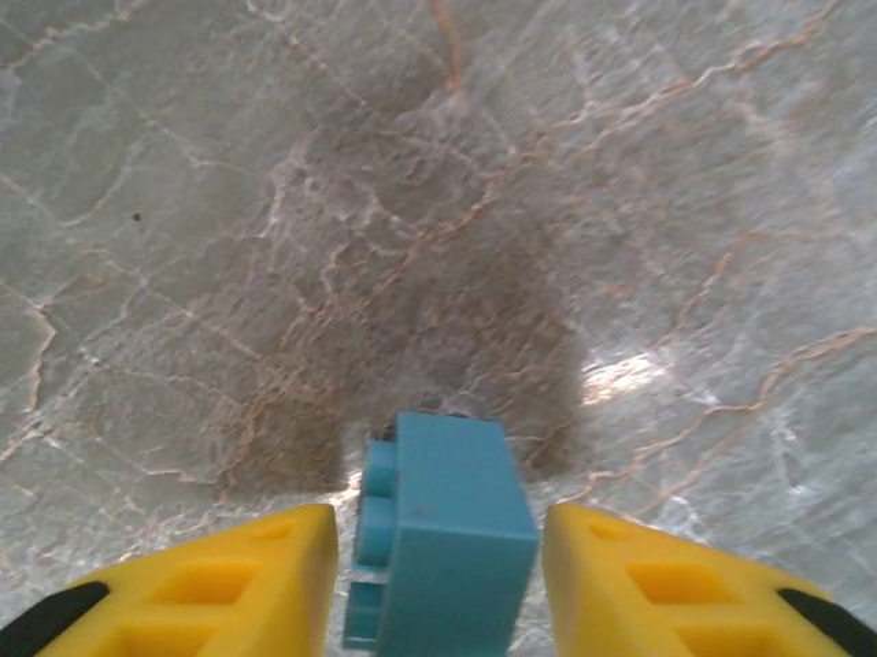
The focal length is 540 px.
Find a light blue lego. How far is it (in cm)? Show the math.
Location: (441, 527)
Edges: (357, 529), (536, 550)
Size in pixels = √((536 - 357)² + (550 - 529)²) = 180 px
Real size ≈ 2.4 cm
Depth = focal length · real size / size in pixels = 540 · 2.4 / 180 = 7.2 cm
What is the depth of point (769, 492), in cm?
10.9
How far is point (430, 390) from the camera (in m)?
0.097
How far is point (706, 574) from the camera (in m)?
0.068
